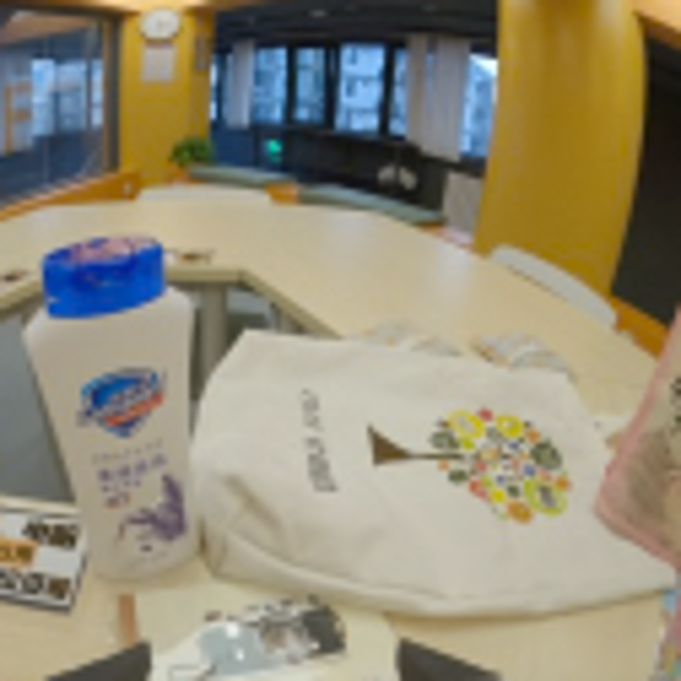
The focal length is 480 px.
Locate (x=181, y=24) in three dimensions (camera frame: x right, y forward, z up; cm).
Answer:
(-135.4, 365.9, 321.9)

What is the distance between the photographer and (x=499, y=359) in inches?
22.74

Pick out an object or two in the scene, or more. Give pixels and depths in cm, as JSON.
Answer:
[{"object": "blue cap", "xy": [105, 278], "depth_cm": 17.3}, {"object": "flat envelope", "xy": [262, 672], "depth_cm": 20.7}, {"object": "pale table", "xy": [391, 283], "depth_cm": 80.4}]

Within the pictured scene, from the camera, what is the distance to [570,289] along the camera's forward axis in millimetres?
983

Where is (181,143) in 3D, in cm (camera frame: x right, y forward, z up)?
(-145.7, 416.5, 199.4)

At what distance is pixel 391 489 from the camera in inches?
13.94

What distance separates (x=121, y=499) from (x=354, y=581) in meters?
0.14

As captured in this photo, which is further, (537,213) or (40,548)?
(537,213)

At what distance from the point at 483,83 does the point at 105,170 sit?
3.67 meters

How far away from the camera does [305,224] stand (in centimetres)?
111.8

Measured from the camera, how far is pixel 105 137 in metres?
3.86

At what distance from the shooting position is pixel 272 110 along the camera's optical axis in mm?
5314

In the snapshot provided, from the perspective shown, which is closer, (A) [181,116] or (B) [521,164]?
(B) [521,164]

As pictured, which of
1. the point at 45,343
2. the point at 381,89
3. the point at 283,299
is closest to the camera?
the point at 45,343

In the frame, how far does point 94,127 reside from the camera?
3.67 m

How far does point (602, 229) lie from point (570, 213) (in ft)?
0.64

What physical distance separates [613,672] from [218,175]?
4.18m

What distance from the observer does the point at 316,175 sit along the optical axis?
5.19 m
